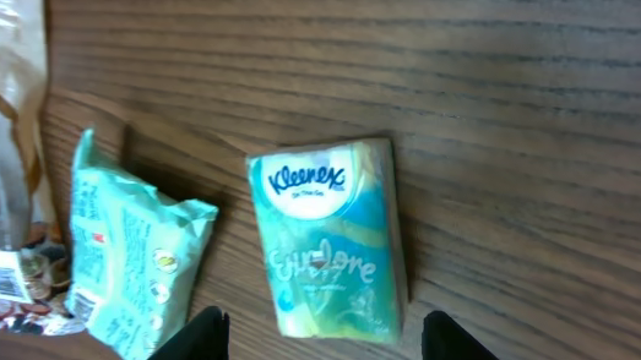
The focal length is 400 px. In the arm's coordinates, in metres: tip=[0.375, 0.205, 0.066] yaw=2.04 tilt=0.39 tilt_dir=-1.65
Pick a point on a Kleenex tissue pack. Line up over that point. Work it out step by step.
Kleenex tissue pack: pixel (330, 241)
Where the gripper would land: (379, 259)
Gap right in the picture: about -0.017 m
Gap up in the picture: about 0.005 m
Picture right, in the arm's axes = (cos(yaw), sin(yaw)) = (cos(2.04), sin(2.04)) = (-0.452, 0.892)
Picture up, in the arm's axes = (-sin(yaw), cos(yaw)) = (-0.892, -0.452)
Move = gap right * picture right + gap up * picture up = -0.017 * (-0.452, 0.892) + 0.005 * (-0.892, -0.452) = (0.003, -0.017) m
Target = tip + move = (0.375, 0.205) + (0.003, -0.017) = (0.378, 0.188) m
Distance to move = sqrt(0.003^2 + (-0.017)^2) = 0.017 m
Lined up to begin with (within 0.02 m)? 0.017 < 0.02, so yes
